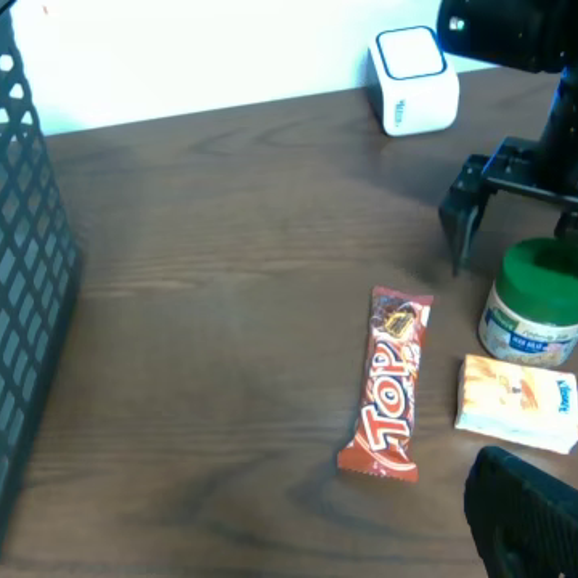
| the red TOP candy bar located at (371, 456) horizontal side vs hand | right |
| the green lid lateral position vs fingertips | 23.3 centimeters to the right |
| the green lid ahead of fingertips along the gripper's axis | 25.5 centimeters |
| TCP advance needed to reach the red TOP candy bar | 20.4 centimeters |
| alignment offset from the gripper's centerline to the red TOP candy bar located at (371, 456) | 10.8 centimeters to the right and 19.2 centimeters down |
